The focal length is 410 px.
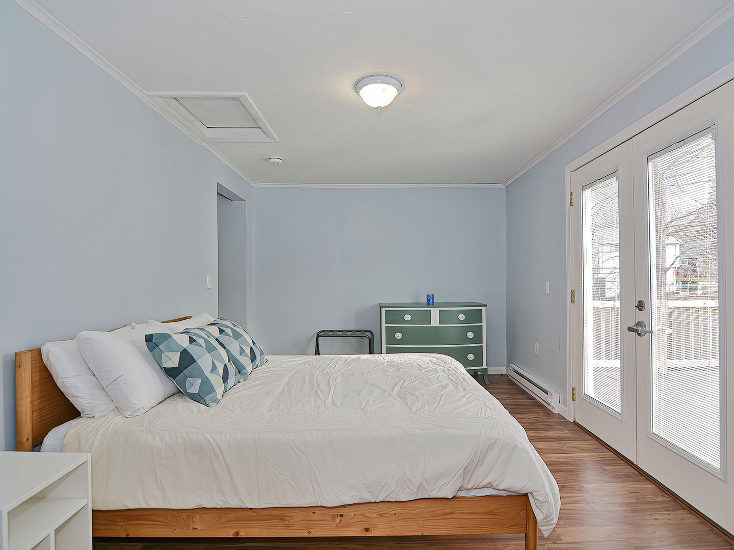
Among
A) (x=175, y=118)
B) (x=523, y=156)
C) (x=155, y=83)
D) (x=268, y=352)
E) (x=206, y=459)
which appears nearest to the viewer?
(x=206, y=459)

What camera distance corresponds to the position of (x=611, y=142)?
109 inches

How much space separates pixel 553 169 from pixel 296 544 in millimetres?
3577

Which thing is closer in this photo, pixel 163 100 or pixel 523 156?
pixel 163 100

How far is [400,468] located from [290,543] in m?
0.73

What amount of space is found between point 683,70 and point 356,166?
9.52ft

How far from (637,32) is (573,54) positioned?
0.30 m

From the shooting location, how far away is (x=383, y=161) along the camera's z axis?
420cm

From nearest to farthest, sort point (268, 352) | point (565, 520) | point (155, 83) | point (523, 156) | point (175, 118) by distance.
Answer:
point (565, 520), point (155, 83), point (175, 118), point (523, 156), point (268, 352)

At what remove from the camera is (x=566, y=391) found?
3491mm

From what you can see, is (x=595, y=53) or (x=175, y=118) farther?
(x=175, y=118)

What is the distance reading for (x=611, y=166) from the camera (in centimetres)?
277

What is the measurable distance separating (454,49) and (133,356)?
7.32 ft

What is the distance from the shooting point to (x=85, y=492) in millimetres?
1512

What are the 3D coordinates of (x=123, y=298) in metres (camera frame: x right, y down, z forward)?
(-1.44, 0.14, 2.43)

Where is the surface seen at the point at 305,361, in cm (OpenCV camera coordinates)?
(-46, 64, 302)

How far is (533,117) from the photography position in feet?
10.0

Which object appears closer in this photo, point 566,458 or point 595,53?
point 595,53

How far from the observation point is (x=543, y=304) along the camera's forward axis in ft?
13.3

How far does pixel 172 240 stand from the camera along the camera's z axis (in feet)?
9.90

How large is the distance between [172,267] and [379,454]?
2.15 m

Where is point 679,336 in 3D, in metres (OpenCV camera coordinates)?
(1.69, 0.33, 2.16)

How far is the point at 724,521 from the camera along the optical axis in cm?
187
